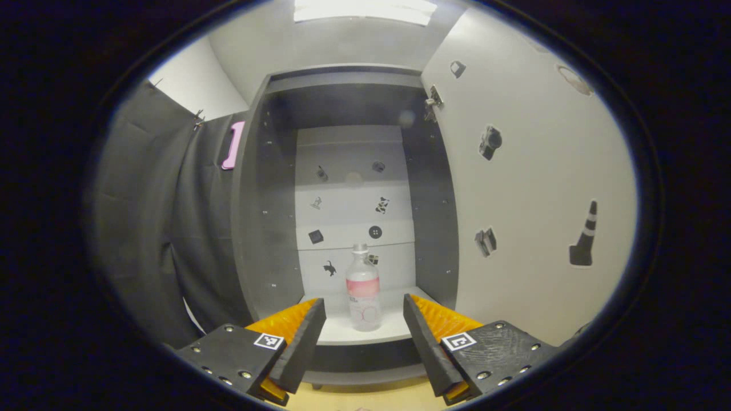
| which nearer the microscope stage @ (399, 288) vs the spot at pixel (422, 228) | not in the image |
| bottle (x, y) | (364, 288) |
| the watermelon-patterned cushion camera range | not in the image |
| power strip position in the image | can't see any power strip |
